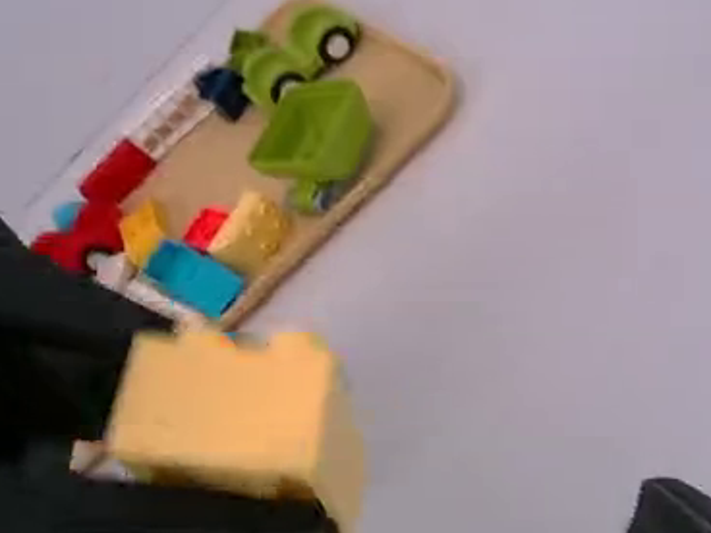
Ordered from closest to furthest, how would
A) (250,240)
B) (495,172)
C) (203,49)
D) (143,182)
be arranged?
(495,172) → (250,240) → (143,182) → (203,49)

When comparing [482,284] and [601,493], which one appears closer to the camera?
[601,493]

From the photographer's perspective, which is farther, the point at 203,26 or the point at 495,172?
the point at 203,26

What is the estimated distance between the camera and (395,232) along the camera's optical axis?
17.33 inches

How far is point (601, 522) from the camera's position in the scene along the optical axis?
293mm

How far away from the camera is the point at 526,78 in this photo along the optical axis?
0.45m

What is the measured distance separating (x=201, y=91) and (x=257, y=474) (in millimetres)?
530

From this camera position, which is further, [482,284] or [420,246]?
[420,246]

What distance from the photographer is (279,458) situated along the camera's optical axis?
0.11m

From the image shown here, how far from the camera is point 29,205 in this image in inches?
30.60

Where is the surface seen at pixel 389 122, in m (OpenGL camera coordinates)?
(0.021, 0.094, -0.494)

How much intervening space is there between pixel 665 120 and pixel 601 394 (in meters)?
0.14

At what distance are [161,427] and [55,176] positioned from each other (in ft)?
2.40

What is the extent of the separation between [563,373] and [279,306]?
0.19 metres

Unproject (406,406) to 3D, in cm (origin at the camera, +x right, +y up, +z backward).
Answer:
(2.4, -6.7, -37.1)

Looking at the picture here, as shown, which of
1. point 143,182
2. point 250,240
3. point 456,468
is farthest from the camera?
point 143,182

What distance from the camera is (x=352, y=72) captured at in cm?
55.1

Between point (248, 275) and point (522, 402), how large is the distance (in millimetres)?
209

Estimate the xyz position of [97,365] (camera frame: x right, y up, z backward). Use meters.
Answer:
(-0.047, -0.018, -0.135)

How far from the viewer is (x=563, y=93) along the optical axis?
0.42 meters

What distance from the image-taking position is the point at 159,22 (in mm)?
747

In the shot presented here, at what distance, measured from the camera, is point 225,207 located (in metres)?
0.55

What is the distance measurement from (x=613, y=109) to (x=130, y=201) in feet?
1.33
